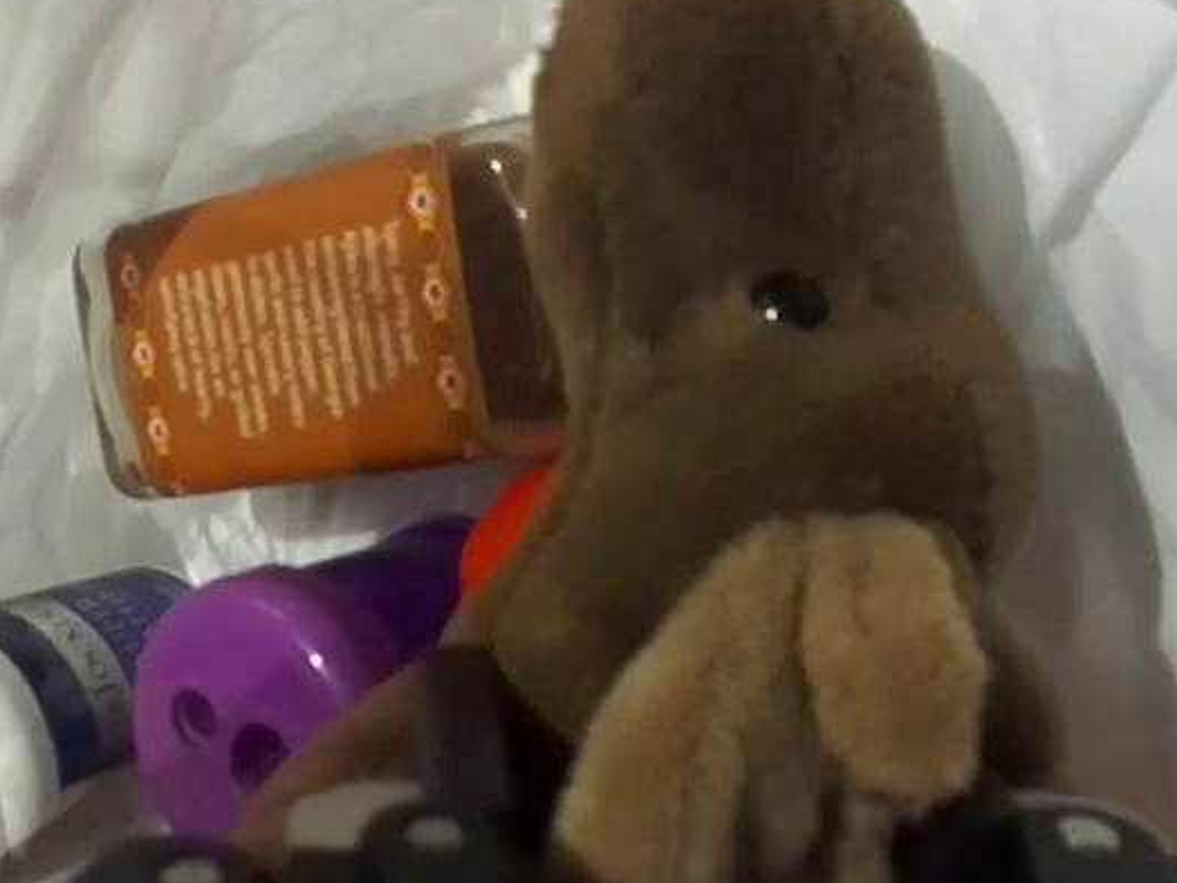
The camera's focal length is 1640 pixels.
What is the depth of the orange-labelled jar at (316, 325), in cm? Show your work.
Physical size ~ 4.2 cm
Endpoints: (293, 176), (340, 479)
Size in pixels = sqrt((340 - 293)**2 + (479 - 176)**2) = 307 px
Distance from the camera = focal length * physical size / size in pixels = 1640 * 4.2 / 307 = 22.4 cm
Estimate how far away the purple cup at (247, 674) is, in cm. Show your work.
Physical size ~ 5.3 cm
Endpoints: (139, 773), (410, 527)
Size in pixels = sqrt((410 - 139)**2 + (773 - 527)**2) = 366 px
Distance from the camera = focal length * physical size / size in pixels = 1640 * 5.3 / 366 = 23.7 cm
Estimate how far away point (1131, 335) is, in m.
0.189
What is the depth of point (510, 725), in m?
0.154
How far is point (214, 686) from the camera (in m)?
0.228
